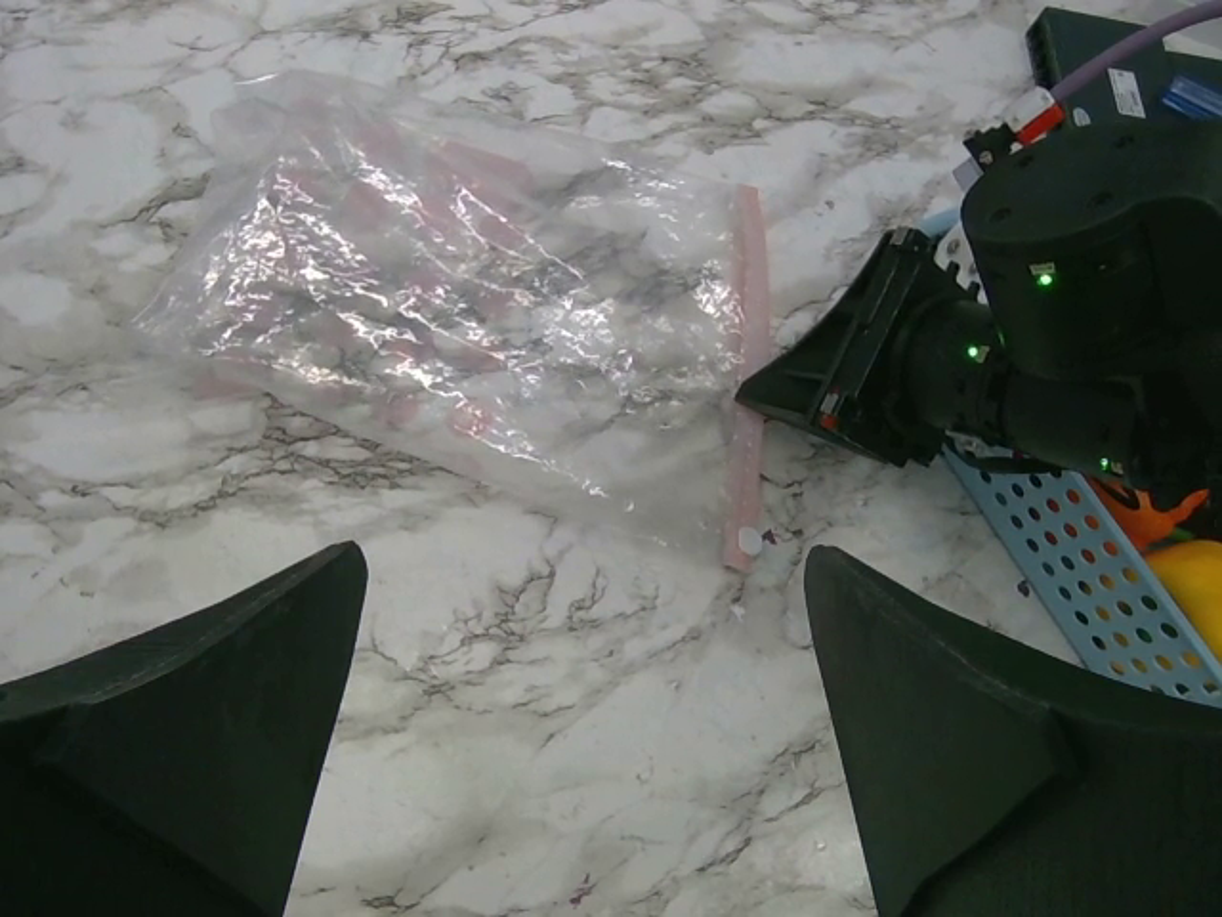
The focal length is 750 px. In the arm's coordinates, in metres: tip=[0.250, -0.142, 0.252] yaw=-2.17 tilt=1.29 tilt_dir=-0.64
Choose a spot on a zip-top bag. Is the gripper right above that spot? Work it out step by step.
Zip-top bag: at (440, 287)
Where the gripper would land: (529, 698)
Gap right in the picture ≈ -0.063 m
Gap up in the picture ≈ 0.231 m
Picture right, in the arm's axes = (cos(yaw), sin(yaw)) = (cos(-2.17), sin(-2.17)) = (-0.564, -0.826)
Picture up, in the arm's axes = (-sin(yaw), cos(yaw)) = (0.826, -0.564)
Move = gap right × picture right + gap up × picture up = -0.063 × (-0.564, -0.826) + 0.231 × (0.826, -0.564) = (0.226, -0.078) m
New position = tip + move = (0.250, -0.142) + (0.226, -0.078) = (0.476, -0.220) m
Length of the move = √(0.226² + (-0.078)²) = 0.239 m
Lined up (within 0.02 m)? 0.239 ≥ 0.02, so no
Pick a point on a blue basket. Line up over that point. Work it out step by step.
Blue basket: at (1070, 574)
Where the gripper would land: (529, 698)
Gap right in the picture ≈ 0.279 m
Gap up in the picture ≈ 0.062 m
Picture right, in the arm's axes = (cos(yaw), sin(yaw)) = (cos(-2.17), sin(-2.17)) = (-0.564, -0.826)
Picture up, in the arm's axes = (-sin(yaw), cos(yaw)) = (0.826, -0.564)
Move = gap right × picture right + gap up × picture up = 0.279 × (-0.564, -0.826) + 0.062 × (0.826, -0.564) = (-0.106, -0.265) m
New position = tip + move = (0.250, -0.142) + (-0.106, -0.265) = (0.144, -0.407) m
Length of the move = √((-0.106)² + (-0.265)²) = 0.285 m
Already lined up (within 0.02 m)? 0.285 ≥ 0.02, so no
